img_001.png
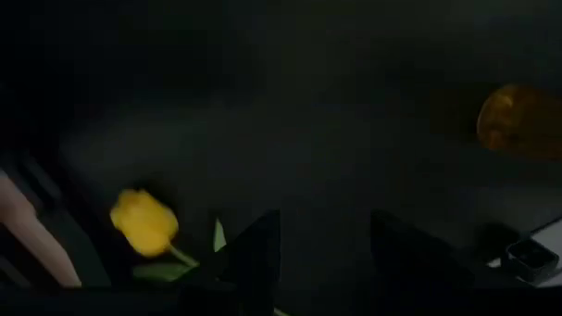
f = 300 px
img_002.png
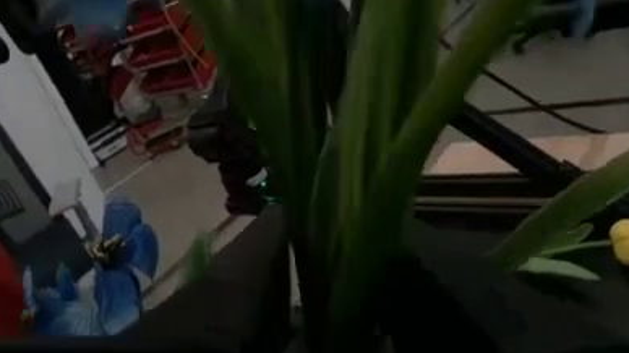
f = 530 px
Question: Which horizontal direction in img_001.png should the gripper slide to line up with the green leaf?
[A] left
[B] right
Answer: A

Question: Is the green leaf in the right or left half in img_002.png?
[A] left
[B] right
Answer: B

